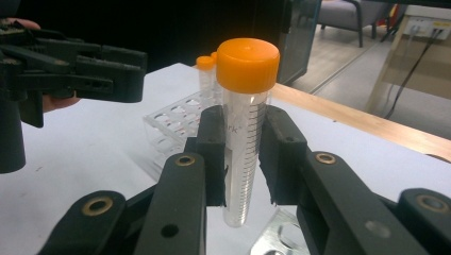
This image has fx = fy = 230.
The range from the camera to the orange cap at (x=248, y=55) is 6.4cm.
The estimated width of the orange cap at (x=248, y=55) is 1.7cm.
